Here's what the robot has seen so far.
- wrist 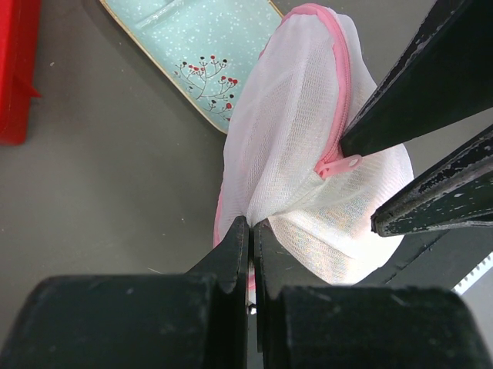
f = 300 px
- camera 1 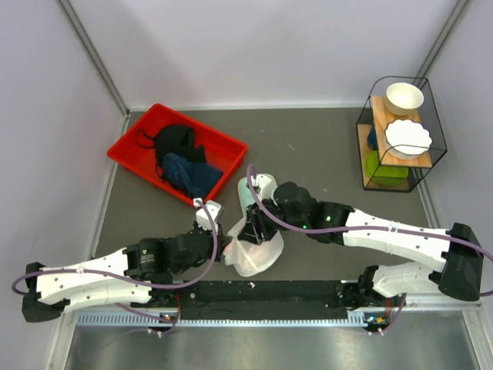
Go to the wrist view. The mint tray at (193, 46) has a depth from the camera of 29.5 centimeters.
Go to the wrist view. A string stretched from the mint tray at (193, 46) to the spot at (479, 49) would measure 25.6 centimeters.
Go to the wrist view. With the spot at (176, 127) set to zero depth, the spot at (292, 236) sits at -13.8 centimeters.
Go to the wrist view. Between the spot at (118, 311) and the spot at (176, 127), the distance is 27.3 centimeters.
